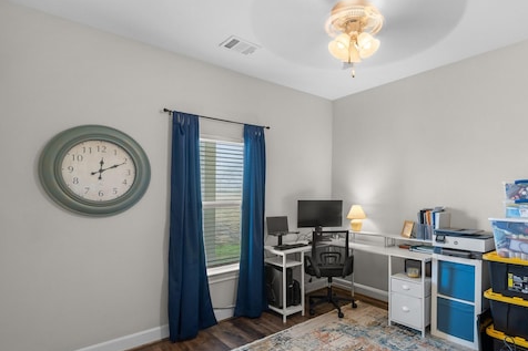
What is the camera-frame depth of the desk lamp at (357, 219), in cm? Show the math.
Edge pixels: (356, 204), (356, 232)
True size across the view ≈ 35.7 cm
Apparent size = 232 - 204 = 28 px
Focal length ≈ 310 px
Depth = focal length · true size / apparent size = 310 · 35.7 / 28 = 395.2 cm
